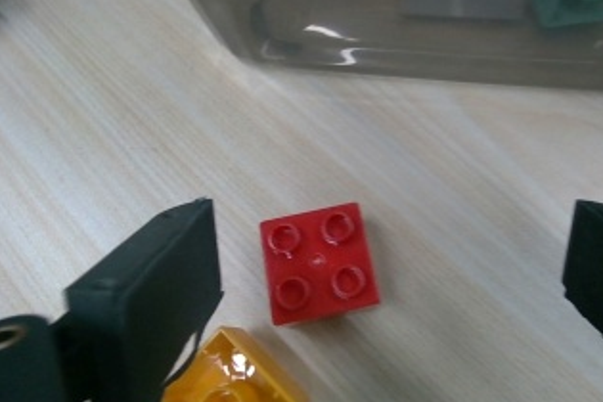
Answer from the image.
Prompt: What's the minimum gripper opening that fits around the red four-stud brick seen at column 320, row 261?
Response: ~3 centimeters.

Prompt: Could you estimate how far the orange brick seen at column 228, row 389 is from the camera?
Response: ~11 centimeters.

Prompt: what is distance of the red four-stud brick seen at column 320, row 261 to the camera
Response: ~12 centimeters.

